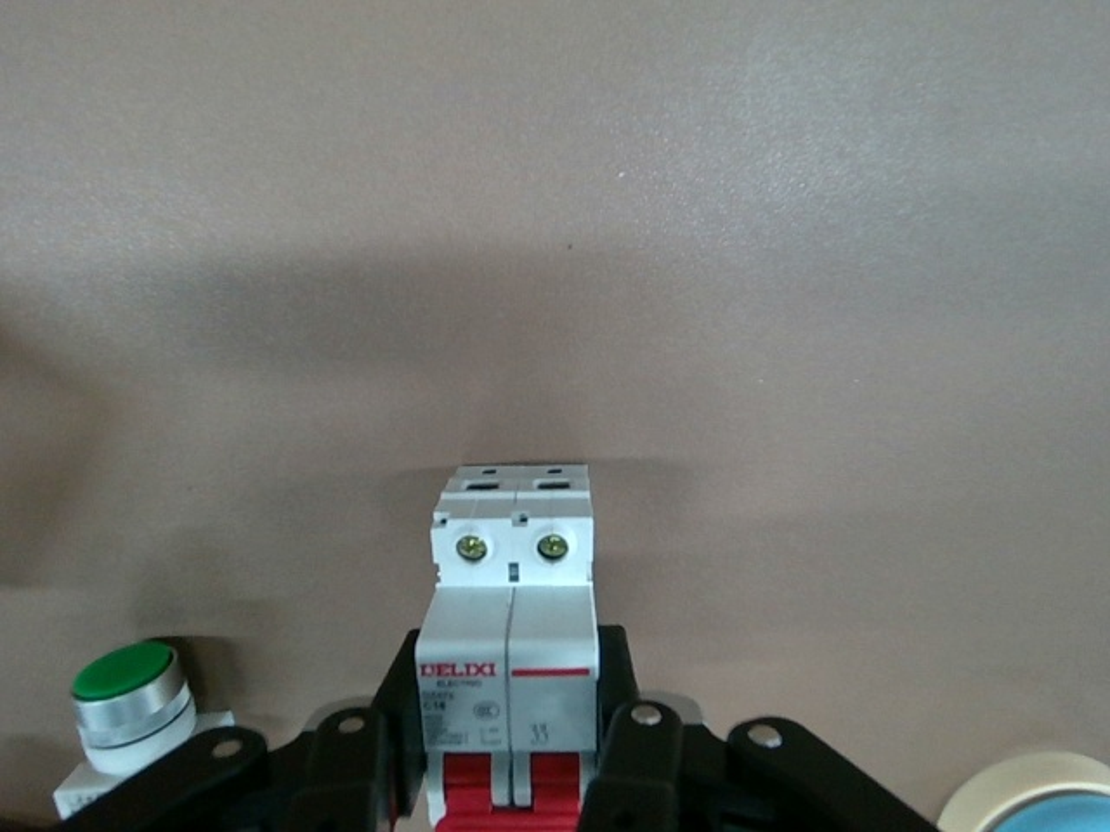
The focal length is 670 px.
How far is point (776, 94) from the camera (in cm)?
16.4
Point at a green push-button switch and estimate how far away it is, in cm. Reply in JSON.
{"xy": [132, 666], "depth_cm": 19.5}
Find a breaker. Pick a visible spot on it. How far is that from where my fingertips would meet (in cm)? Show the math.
Where the fingertips would meet: at (514, 663), depth ≈ 16.4 cm
Breaker: at (507, 649), depth ≈ 13.4 cm
Forward = object depth − fingertip depth = 13.4 − 16.4 = -3.0 cm
Right of the fingertips ≈ 0.0 cm
Down from the fingertips ≈ -1.3 cm
Straight-line distance = √(forward² + right² + down²) = √((-3.0)² + 0.0² + (-1.3)²) = 3.3 cm
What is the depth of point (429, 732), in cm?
13.4
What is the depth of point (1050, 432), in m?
0.185
